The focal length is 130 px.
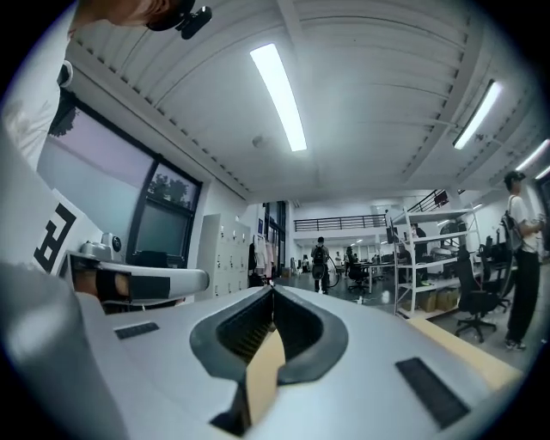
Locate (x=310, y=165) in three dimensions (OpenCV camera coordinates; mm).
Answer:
(672, -1030, 2213)

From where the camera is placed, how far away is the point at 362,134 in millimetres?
1434

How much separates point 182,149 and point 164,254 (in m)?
1.530

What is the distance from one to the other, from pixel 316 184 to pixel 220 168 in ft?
6.570

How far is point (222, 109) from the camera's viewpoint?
4.085ft

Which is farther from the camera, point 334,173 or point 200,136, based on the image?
point 334,173

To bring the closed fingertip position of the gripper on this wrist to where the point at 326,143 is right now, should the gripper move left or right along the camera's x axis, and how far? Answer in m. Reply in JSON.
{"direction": "right", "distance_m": 0.790}

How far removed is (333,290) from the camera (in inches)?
124.82

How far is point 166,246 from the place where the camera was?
1.655 meters

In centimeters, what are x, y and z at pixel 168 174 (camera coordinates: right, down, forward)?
(-170.1, -76.4, 170.4)

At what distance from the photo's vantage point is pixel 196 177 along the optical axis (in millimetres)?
2150

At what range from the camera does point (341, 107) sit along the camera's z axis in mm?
1144

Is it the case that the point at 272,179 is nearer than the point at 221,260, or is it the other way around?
the point at 221,260

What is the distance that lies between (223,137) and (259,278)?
9.755ft

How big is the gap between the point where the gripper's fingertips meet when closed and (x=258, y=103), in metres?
1.806

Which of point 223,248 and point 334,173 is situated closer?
point 223,248

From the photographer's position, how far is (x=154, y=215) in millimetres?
1500

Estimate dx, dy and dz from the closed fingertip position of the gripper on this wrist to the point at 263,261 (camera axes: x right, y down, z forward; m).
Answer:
(-0.248, 0.937, 3.082)

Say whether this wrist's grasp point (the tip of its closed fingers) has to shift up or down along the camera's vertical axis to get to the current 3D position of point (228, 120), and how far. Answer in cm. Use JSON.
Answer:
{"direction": "up", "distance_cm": 138.4}

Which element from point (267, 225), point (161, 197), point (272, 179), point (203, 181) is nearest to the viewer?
point (161, 197)

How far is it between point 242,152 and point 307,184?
1.511m

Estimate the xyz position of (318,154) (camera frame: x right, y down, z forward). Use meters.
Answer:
(0.732, -1.111, 1.933)

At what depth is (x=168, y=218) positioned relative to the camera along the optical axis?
5.609 feet

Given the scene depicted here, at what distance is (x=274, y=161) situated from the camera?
7.109ft

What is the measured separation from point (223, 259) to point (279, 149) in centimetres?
189.4

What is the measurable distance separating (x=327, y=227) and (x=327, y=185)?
9.574ft

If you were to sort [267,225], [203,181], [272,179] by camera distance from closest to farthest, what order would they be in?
[203,181], [272,179], [267,225]
